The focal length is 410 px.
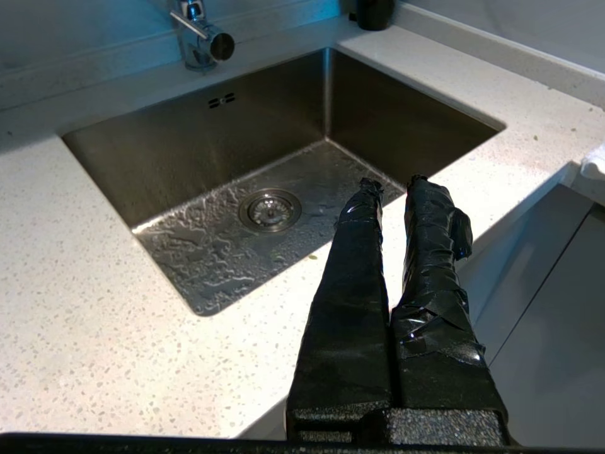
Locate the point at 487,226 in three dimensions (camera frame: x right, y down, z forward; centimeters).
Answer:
(20.2, -0.1, 43.0)

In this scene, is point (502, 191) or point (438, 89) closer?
point (502, 191)

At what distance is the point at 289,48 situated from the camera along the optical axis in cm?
77.4

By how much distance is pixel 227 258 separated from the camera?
700mm

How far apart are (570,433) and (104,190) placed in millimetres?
981

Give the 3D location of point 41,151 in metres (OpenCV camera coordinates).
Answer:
(-0.323, -0.094, 0.540)

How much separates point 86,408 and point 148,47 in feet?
1.881

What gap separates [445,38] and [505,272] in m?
0.458

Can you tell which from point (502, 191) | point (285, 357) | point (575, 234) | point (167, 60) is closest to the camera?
point (285, 357)

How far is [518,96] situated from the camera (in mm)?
630

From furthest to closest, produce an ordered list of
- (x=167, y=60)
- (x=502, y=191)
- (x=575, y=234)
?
(x=167, y=60) > (x=575, y=234) > (x=502, y=191)

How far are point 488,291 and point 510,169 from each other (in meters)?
0.339

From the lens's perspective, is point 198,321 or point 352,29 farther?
point 352,29

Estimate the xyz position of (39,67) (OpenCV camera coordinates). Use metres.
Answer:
(-0.372, -0.227, 0.617)

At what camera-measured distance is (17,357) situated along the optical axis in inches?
13.36

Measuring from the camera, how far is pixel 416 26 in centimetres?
80.8

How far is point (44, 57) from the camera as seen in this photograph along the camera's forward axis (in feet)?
2.020

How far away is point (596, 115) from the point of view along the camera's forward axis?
1.925 feet

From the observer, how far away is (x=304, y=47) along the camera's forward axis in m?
0.776

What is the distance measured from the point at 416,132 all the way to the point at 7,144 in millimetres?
601

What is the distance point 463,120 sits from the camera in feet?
2.059

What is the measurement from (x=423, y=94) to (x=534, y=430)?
770 mm
